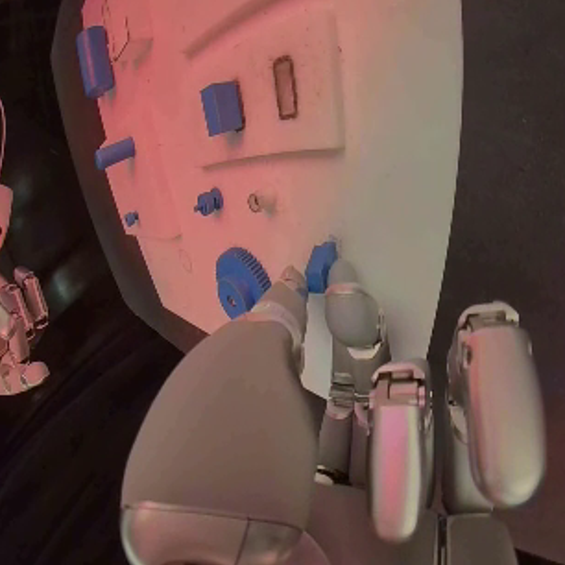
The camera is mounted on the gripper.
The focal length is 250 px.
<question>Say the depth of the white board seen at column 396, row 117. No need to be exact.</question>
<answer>about 9cm</answer>
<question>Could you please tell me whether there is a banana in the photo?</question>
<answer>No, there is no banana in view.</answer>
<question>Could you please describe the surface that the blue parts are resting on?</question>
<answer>They are on a pale tabletop with flat white boards, tinted pink by the lighting.</answer>
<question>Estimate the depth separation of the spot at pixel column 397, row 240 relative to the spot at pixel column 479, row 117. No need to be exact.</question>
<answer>about 4cm</answer>
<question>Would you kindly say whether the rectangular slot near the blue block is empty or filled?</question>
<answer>It is empty.</answer>
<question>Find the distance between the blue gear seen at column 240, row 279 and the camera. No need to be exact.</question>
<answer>about 19cm</answer>
